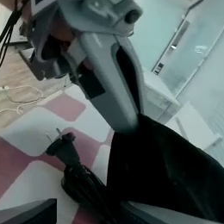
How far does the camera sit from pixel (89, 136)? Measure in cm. ~21.6 cm
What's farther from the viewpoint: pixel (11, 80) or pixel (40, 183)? pixel (11, 80)
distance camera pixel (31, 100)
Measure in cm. ~142.8 cm
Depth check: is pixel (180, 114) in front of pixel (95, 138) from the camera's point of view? no
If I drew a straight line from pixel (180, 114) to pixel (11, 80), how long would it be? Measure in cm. ~202.8 cm
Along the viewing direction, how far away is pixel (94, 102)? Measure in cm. ~12.1 cm
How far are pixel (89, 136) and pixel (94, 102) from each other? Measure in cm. ~10.9 cm
